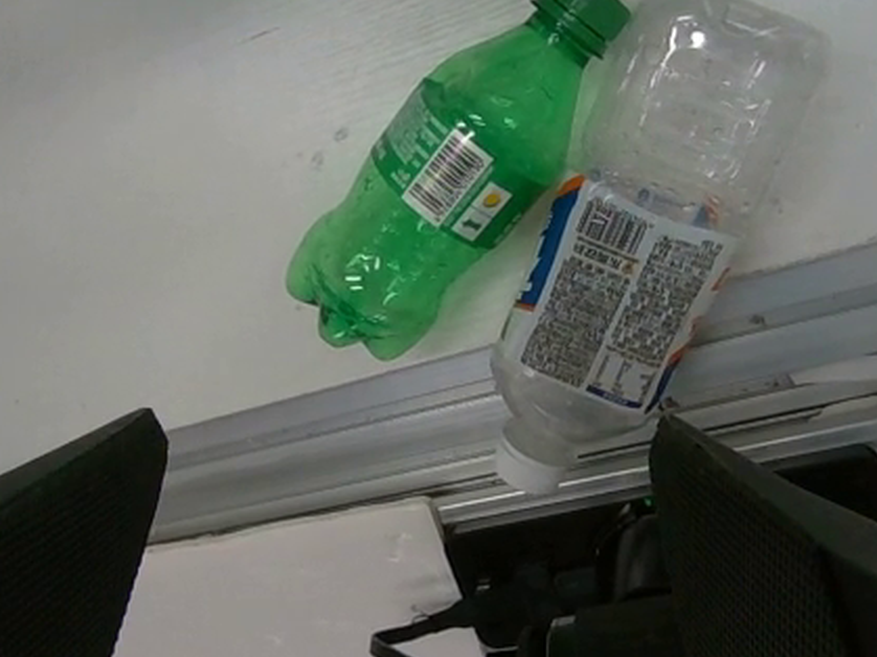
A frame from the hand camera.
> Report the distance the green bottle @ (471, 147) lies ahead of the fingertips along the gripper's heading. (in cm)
about 14.2 cm
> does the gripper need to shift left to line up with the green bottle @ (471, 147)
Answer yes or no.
no
